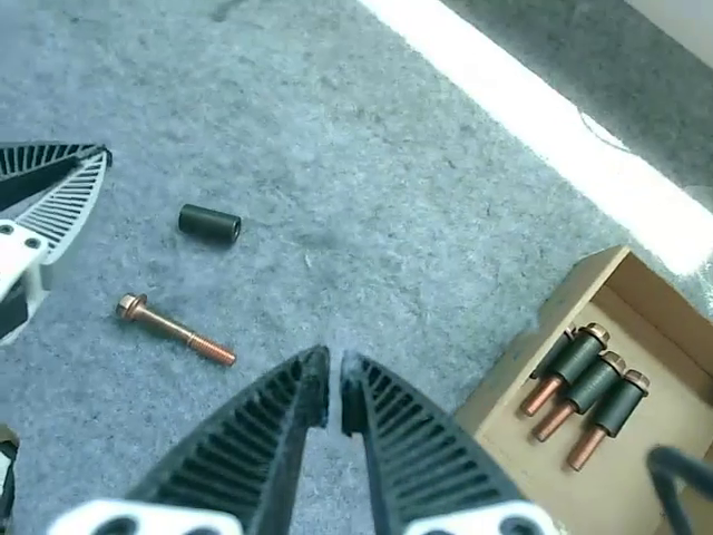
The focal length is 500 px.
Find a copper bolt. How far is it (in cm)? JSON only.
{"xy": [132, 309], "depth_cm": 29.6}
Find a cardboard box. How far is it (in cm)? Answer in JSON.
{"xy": [662, 337], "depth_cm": 34.6}
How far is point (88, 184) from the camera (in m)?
0.218
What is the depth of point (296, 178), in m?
0.338
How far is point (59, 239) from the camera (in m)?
0.196
